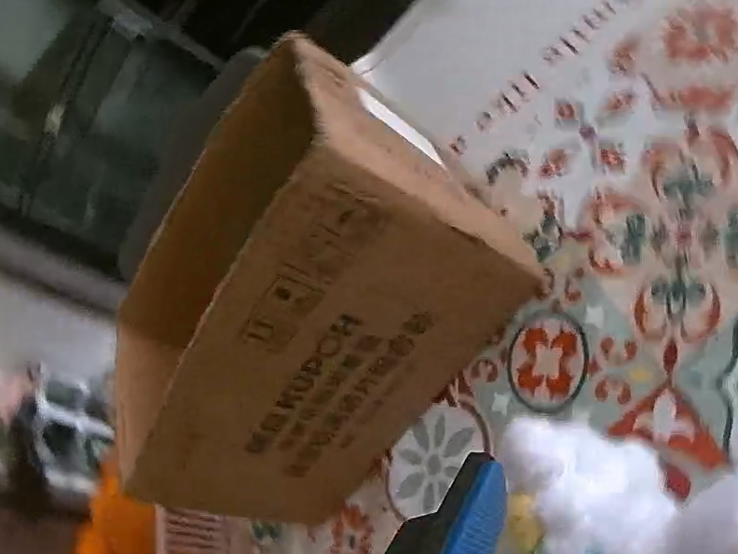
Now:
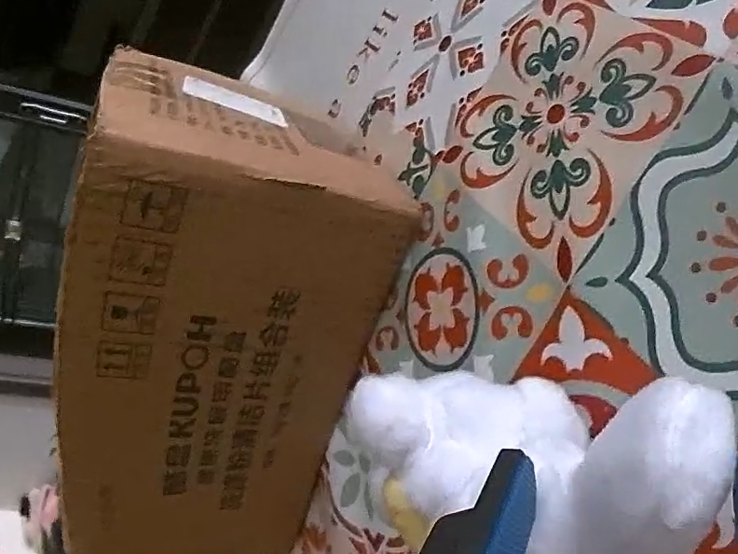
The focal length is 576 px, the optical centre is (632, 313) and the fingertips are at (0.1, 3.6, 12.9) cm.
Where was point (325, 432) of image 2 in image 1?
[398, 431]
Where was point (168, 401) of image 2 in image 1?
[289, 376]
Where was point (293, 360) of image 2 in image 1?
[406, 369]
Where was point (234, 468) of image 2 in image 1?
[314, 443]
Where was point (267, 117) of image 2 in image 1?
[429, 152]
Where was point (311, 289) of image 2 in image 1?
[442, 316]
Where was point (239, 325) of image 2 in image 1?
[378, 331]
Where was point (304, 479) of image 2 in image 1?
[360, 466]
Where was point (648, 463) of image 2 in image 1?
[734, 514]
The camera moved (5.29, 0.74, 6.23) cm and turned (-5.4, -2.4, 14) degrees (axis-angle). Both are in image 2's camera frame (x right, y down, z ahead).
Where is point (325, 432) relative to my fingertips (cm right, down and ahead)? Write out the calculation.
In image 1: (398, 431)
Lens distortion: too large to triangulate
Depth by eye: about 26.6 cm
Right of the camera: about -16.0 cm
Down from the camera: about 6.2 cm
Offset = (right, down, depth) - fingertips = (-16.0, 6.2, 26.6) - (0.1, 3.6, 12.9) = (-16.1, 2.6, 13.7) cm
Is that point where the fingertips would close? no
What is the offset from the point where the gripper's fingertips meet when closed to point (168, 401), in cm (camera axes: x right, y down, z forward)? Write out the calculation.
In image 1: (289, 376)
Lens distortion: too large to triangulate
Depth by eye: about 18.1 cm
Right of the camera: about -19.5 cm
Down from the camera: about 3.7 cm
Offset = (right, down, depth) - fingertips = (-19.5, 3.7, 18.1) - (0.1, 3.6, 12.9) = (-19.6, 0.1, 5.2) cm
Is that point where the fingertips would close? no
